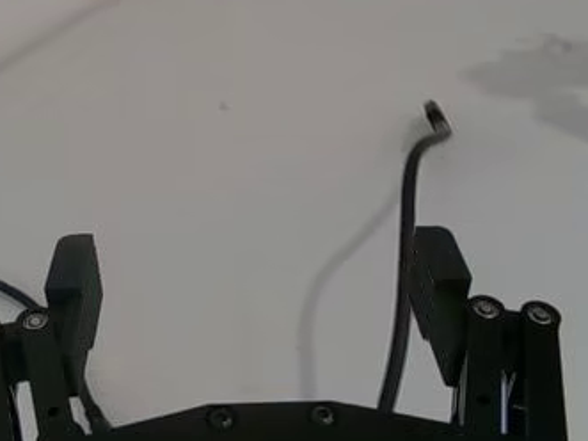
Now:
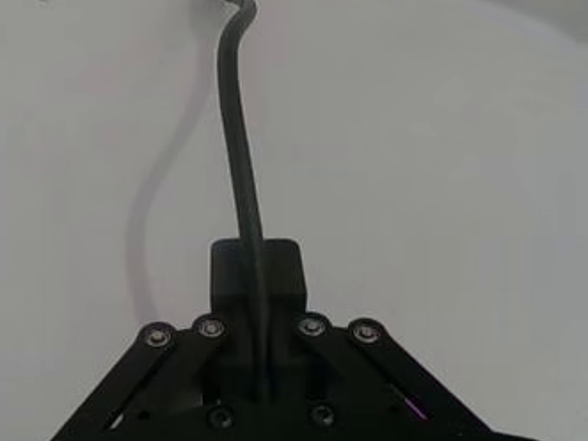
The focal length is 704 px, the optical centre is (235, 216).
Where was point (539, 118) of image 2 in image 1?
[585, 214]
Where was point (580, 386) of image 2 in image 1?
out of view
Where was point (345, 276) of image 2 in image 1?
hidden
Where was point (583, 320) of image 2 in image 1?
out of view
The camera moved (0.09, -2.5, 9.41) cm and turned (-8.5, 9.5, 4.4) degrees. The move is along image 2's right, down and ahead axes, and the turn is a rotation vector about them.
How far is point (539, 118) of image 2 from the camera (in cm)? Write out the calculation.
Match in image 1: (585, 214)
Lens distortion: small
With the camera's turn undone = (585, 214) rotated by (8.5, -9.5, -4.4) degrees = (448, 91)
Parallax in x = 448 − 539 = -91 px
Pixels from centre = 448 − 235 = 213 px
Depth = (focal length × move right − pixels from centre × move ahead) / parallax = (704 × 0.09 − 213 × 9.41) / (-91) = (63.36 − 2004.33) / (-91) = -1940.97 / (-91) = 21.3 cm
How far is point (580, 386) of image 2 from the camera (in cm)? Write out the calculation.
Match in image 1: out of view, so can't triangulate
Estimated depth ≈ 17.4 cm
